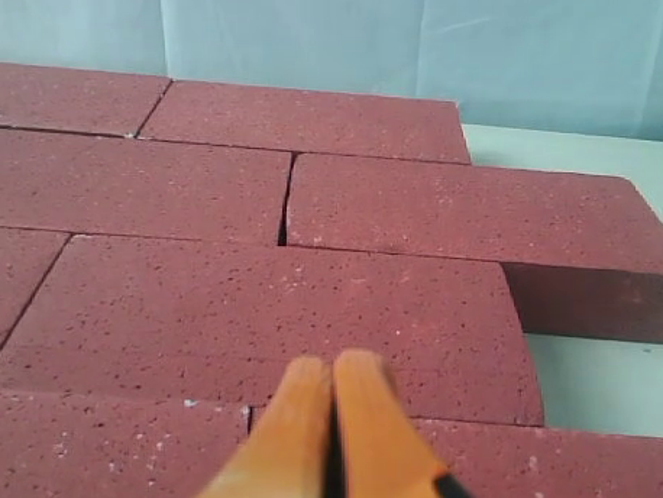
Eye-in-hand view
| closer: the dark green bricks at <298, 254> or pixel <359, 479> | Dark green bricks not found. |
| pixel <472, 12> distance from viewpoint | 63.1 cm. |
| Euclidean pixel <49, 339>–pixel <381, 232> | 18.6 cm. |
